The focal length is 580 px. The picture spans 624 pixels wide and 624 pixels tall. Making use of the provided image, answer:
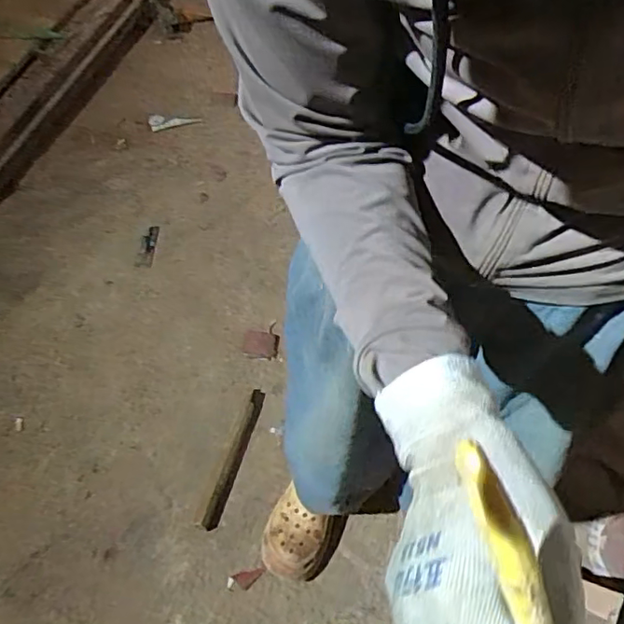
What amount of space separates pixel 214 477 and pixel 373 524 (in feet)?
1.074

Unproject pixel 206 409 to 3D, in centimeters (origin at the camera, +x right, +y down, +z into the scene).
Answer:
(-23.6, 21.9, 129.8)

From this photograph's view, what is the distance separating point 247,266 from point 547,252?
123.8cm

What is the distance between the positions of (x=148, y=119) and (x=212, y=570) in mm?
1583

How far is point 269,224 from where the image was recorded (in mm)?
1686

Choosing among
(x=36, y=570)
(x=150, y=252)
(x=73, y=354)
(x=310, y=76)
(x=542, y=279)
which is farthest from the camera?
(x=150, y=252)

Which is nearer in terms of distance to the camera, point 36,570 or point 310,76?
point 310,76

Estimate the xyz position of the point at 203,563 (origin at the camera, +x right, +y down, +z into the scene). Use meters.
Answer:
(-0.201, 0.468, 1.083)

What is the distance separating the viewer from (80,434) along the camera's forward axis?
4.109 ft

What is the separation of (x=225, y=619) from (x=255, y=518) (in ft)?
0.595

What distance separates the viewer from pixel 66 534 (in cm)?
111.0

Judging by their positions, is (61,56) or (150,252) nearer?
(150,252)

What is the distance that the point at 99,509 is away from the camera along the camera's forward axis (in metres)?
1.147

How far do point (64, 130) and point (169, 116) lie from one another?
37.5 cm

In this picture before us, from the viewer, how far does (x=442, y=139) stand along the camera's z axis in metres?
0.357

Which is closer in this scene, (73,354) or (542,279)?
(542,279)

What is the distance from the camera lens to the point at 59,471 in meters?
1.184

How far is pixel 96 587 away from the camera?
1.061 meters

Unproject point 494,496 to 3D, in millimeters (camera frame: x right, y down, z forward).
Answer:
(49, 49, 154)

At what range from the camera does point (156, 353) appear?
1.399 m

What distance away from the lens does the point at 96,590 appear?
1056 millimetres

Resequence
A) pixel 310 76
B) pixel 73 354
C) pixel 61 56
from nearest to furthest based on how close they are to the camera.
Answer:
pixel 310 76 → pixel 73 354 → pixel 61 56

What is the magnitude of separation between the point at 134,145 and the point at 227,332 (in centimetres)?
95.9
